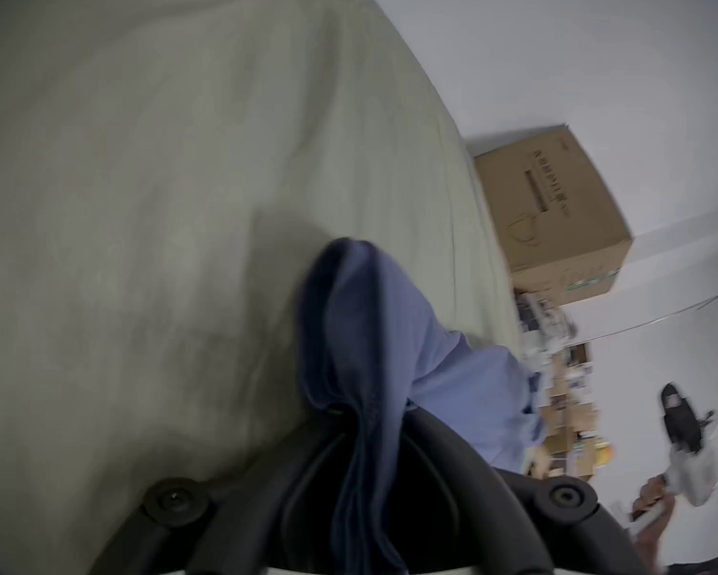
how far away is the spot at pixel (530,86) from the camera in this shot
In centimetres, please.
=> 69.6 cm
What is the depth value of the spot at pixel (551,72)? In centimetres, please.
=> 60.8 cm
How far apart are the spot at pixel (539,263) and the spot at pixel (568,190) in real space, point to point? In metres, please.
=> 0.330 m
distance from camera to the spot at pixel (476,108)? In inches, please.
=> 33.2 in
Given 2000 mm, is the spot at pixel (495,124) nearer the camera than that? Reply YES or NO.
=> YES
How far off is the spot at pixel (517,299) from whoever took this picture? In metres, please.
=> 0.922 m
